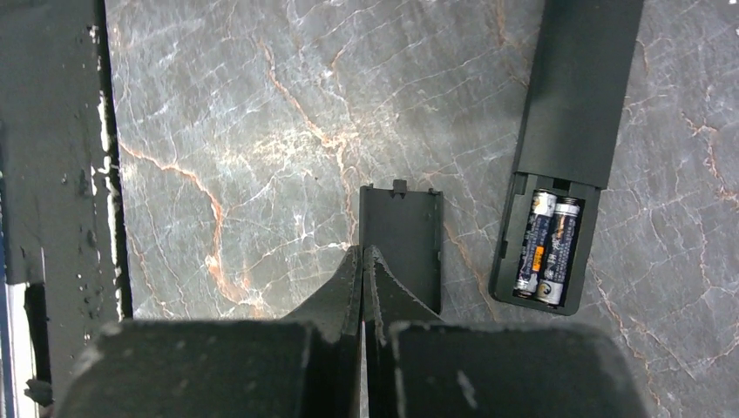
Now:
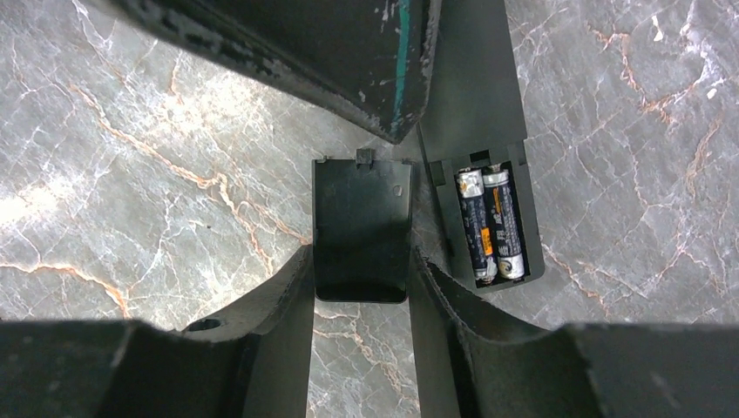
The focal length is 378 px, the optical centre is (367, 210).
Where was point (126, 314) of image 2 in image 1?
[218, 230]
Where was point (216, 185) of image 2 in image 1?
[335, 147]
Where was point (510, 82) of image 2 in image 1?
[608, 136]
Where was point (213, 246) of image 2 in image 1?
[312, 195]
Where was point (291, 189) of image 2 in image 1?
[395, 169]
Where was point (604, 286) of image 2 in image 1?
[652, 352]
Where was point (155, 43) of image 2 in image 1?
[334, 30]
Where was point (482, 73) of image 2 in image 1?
[585, 118]
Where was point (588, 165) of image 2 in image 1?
[659, 230]
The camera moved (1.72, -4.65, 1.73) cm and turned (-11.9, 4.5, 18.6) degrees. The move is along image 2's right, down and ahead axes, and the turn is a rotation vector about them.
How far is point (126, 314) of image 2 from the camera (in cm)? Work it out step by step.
Same point in image 1: (218, 230)
Lens distortion: small
With the camera's turn undone = (218, 230) rotated by (11.9, -4.5, -18.6) degrees = (185, 205)
Disparity in y = 205 - 314 = -109 px
Pixels from centre = 205 - 210 = -5 px
Depth = (focal length * move down - pixels from centre * move ahead) / disparity = (378 * (-4.65) - (-5) * 1.73) / (-109) = (-1757.7 - (-8.65)) / (-109) = -1749.05 / (-109) = 16.0 cm
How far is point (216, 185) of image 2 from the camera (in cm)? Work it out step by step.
Same point in image 1: (335, 147)
Lens distortion: small
With the camera's turn undone = (335, 147) rotated by (11.9, -4.5, -18.6) degrees = (270, 82)
Disparity in y = 82 - 185 = -103 px
Pixels from centre = 82 - 210 = -128 px
Depth = (focal length * move down - pixels from centre * move ahead) / disparity = (378 * (-4.65) - (-128) * 1.73) / (-103) = (-1757.7 - (-221.44)) / (-103) = -1536.26 / (-103) = 14.9 cm
